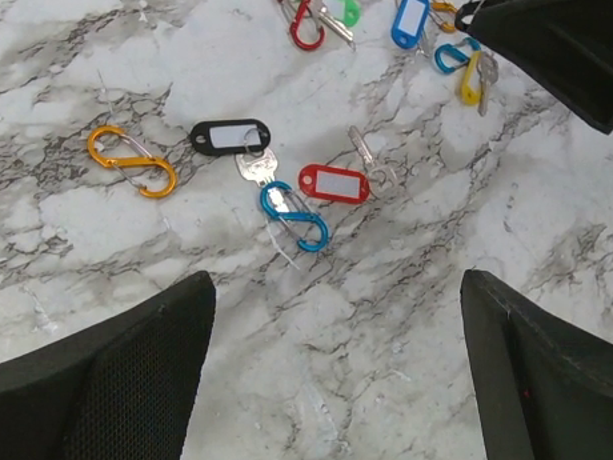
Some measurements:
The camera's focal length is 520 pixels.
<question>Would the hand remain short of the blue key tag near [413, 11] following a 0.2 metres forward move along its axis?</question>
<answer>yep</answer>
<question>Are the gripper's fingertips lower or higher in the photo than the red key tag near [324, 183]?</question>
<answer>lower</answer>
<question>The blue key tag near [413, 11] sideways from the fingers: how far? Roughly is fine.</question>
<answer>0.05 metres right</answer>
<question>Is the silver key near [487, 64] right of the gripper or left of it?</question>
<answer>right</answer>
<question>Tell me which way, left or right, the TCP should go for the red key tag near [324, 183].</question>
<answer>left</answer>
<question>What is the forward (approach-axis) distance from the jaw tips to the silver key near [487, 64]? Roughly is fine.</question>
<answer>around 0.28 metres</answer>
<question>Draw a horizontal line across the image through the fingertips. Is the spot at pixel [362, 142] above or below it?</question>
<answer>above</answer>
